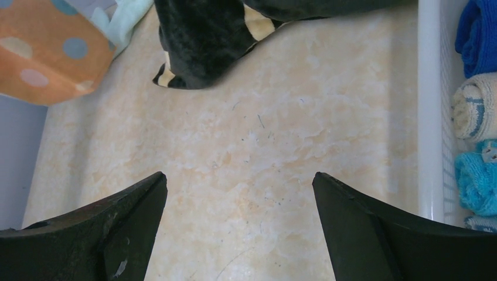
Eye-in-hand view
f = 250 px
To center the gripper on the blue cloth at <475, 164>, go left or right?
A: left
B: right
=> B
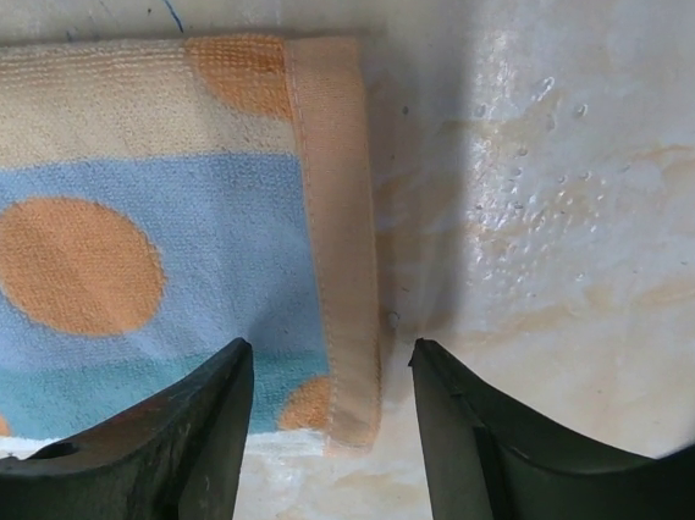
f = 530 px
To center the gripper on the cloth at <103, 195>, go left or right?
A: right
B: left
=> B
